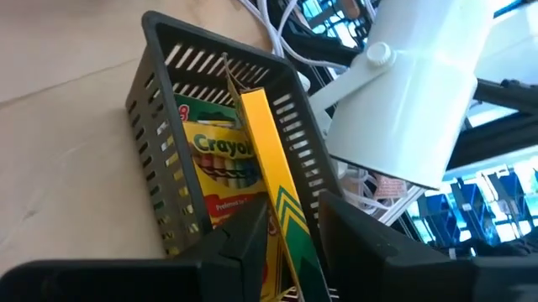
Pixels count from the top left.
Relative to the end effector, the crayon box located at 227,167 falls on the left.
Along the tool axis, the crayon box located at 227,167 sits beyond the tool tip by 0.04 metres.
